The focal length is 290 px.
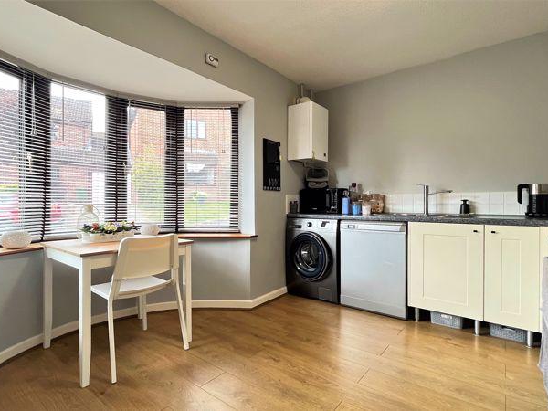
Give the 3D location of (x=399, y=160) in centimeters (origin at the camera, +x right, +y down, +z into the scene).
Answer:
(140, -51, 325)

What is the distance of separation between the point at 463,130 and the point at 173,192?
9.85 ft

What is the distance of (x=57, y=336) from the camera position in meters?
2.17

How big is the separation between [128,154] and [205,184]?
0.80m

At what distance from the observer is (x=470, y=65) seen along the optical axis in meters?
2.85

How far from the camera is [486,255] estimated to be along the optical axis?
224cm

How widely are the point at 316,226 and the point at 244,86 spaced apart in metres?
1.61

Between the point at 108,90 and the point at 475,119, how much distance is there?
139 inches

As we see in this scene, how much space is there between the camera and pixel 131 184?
109 inches

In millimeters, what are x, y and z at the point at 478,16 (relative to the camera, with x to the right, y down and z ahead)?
(1593, -1477, 2292)

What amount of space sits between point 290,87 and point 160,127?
5.28 feet

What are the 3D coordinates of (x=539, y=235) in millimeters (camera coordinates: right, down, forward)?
(1836, 206, 2045)

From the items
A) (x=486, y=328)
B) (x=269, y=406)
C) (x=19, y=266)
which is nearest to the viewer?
(x=269, y=406)

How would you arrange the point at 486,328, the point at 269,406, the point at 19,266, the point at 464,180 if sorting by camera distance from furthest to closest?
the point at 464,180 → the point at 486,328 → the point at 19,266 → the point at 269,406

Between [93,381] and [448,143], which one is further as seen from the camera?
[448,143]

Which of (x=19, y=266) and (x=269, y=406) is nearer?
(x=269, y=406)

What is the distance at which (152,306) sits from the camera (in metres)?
2.70

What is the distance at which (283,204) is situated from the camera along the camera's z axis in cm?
336

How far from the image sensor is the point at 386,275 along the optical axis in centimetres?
266

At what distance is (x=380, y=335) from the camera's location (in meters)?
2.29

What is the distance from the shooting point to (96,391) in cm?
156

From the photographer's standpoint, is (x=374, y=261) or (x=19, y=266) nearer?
(x=19, y=266)

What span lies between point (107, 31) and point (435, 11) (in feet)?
7.69
